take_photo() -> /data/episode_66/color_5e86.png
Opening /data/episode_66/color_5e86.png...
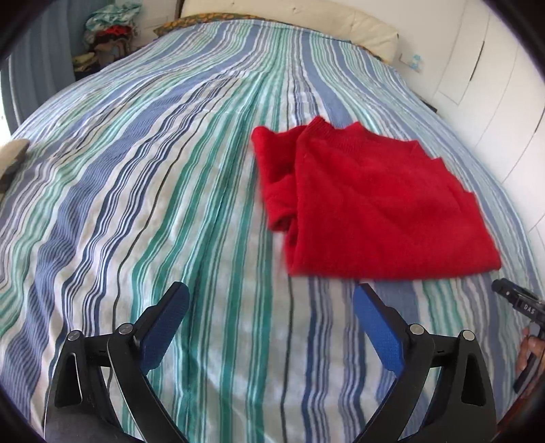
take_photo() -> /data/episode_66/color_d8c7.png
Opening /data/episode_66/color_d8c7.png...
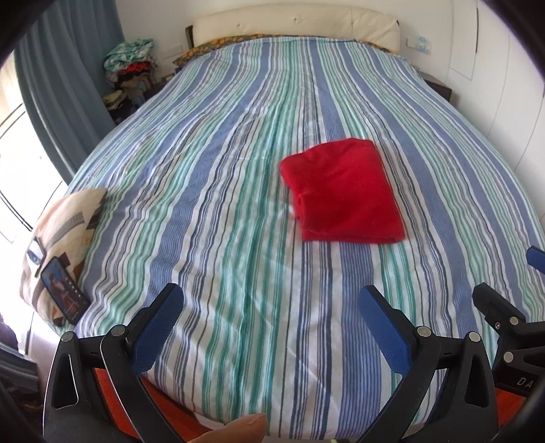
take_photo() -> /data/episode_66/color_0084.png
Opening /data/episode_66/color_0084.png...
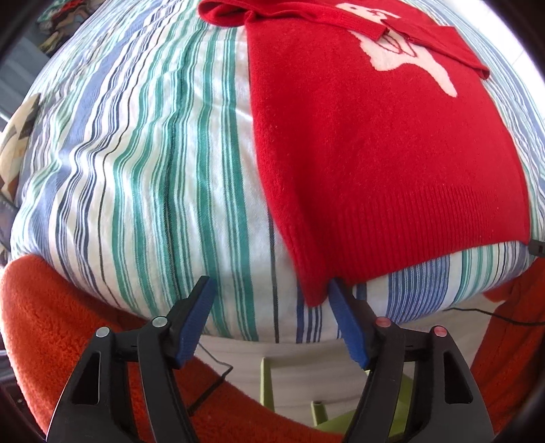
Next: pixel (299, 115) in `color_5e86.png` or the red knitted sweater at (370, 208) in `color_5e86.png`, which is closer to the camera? the red knitted sweater at (370, 208) in `color_5e86.png`
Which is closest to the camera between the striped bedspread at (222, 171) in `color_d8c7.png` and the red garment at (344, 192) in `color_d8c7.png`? the red garment
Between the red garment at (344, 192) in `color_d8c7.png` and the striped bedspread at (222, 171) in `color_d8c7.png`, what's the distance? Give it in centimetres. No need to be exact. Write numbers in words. twenty-six centimetres
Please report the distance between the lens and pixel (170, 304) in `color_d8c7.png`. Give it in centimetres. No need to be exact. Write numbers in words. nine centimetres
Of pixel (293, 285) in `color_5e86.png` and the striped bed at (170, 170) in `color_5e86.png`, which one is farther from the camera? the striped bed at (170, 170) in `color_5e86.png`
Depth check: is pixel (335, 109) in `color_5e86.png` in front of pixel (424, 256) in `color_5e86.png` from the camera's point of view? no
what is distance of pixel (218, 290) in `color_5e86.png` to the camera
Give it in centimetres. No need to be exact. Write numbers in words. thirteen centimetres
